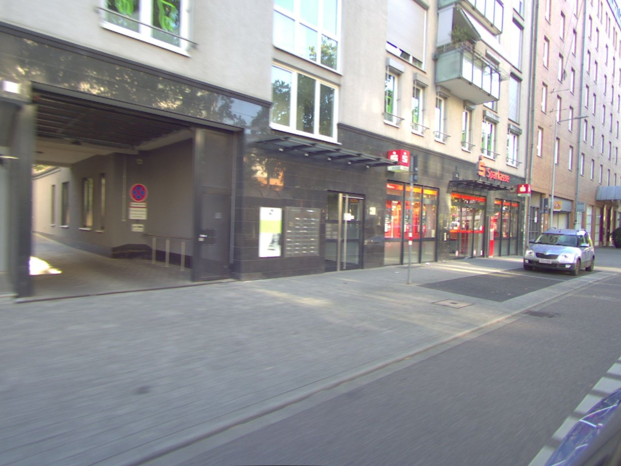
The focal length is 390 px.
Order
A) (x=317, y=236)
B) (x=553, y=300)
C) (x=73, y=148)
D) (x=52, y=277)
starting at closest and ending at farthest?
(x=52, y=277) < (x=553, y=300) < (x=317, y=236) < (x=73, y=148)

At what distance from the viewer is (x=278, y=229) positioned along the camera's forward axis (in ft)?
32.7

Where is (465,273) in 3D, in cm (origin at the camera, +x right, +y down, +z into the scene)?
(472, 120, 1220)

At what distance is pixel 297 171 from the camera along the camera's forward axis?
10.3 meters

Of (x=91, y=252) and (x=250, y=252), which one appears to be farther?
(x=91, y=252)

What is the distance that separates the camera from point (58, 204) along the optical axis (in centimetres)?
1869

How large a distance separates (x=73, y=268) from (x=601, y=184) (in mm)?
43402

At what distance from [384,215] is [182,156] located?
685cm

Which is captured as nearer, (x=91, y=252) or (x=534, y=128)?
(x=91, y=252)

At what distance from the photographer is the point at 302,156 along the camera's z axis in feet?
34.3

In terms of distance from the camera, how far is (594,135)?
1379 inches

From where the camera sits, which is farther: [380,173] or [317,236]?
[380,173]

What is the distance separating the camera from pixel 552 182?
26.8 metres

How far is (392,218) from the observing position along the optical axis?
14.3m

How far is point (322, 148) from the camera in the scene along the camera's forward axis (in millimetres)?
10315

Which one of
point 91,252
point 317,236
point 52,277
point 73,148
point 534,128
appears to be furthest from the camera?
point 534,128

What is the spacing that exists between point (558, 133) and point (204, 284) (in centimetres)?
2711

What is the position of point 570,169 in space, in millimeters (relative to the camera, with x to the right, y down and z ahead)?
(19083, -4479, 29844)

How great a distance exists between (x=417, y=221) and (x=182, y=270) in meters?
9.66

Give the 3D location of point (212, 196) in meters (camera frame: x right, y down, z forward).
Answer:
(-2.40, -0.86, 9.20)

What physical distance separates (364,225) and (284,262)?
3606mm

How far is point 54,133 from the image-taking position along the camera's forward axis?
32.8 ft

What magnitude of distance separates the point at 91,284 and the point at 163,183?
17.5ft
